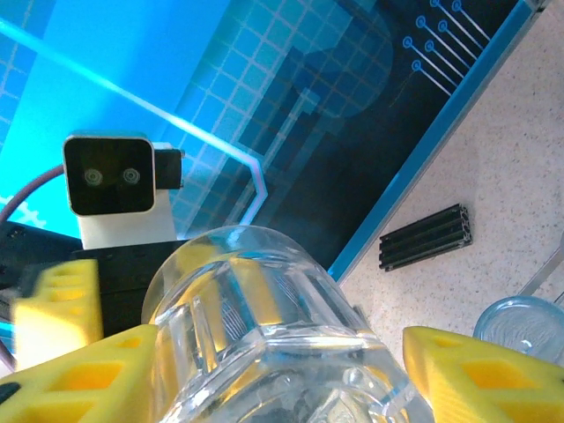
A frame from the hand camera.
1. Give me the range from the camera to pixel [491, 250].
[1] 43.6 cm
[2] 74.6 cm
1
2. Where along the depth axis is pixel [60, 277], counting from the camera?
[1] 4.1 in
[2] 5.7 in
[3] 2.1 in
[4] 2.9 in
2
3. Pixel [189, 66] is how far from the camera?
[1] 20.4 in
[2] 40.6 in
1
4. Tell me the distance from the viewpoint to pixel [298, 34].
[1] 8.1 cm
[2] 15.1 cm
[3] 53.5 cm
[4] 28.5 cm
3
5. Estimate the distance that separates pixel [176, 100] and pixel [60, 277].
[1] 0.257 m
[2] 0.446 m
2
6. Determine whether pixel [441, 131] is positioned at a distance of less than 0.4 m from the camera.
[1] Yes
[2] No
2
